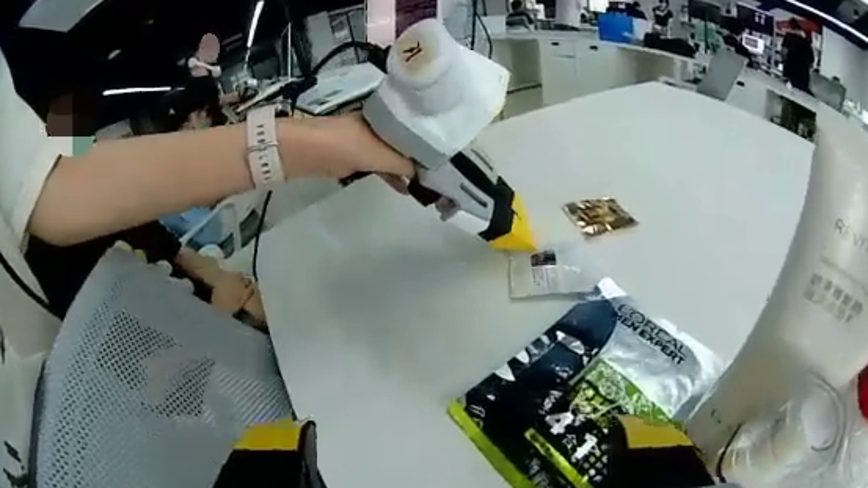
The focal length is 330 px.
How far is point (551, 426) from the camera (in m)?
0.18
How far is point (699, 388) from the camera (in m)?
0.17
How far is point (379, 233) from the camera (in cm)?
35.7
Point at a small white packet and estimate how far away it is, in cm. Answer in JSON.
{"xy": [547, 272], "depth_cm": 27.3}
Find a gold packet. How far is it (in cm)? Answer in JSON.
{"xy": [595, 214], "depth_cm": 32.1}
